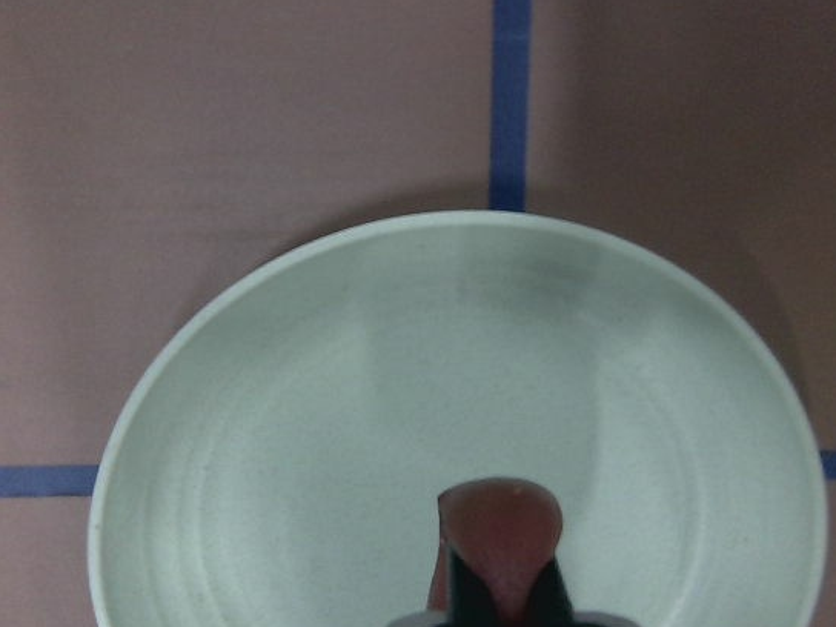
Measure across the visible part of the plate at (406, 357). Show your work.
Physical span ≈ 18.1 cm
Edges: (101, 466), (807, 424)
Span in the image = √((807 − 101)² + (466 − 424)²) = 707 px
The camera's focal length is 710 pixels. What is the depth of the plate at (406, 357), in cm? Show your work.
Depth = focal length × physical span ÷ span in the image = 710 × 18.1 ÷ 707 = 18.2 cm
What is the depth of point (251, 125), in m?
0.184
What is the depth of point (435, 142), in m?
0.187
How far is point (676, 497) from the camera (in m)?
0.213
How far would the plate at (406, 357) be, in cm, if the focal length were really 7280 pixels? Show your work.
Depth = focal length × physical span ÷ span in the image = 7280 × 18.1 ÷ 707 = 186.4 cm
